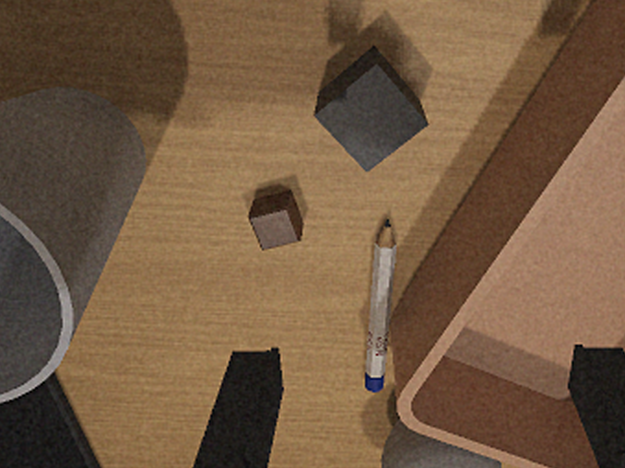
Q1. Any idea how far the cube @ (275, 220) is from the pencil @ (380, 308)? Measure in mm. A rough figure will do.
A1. 77 mm

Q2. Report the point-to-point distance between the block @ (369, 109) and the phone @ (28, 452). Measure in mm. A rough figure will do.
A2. 295 mm

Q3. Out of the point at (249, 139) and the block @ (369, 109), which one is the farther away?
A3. the point at (249, 139)

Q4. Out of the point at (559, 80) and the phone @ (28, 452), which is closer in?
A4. the point at (559, 80)

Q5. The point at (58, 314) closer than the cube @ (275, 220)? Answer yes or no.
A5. yes

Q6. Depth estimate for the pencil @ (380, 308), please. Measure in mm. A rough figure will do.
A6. 301 mm

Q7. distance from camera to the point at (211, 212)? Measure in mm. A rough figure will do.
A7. 290 mm

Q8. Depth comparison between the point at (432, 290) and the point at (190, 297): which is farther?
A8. the point at (190, 297)

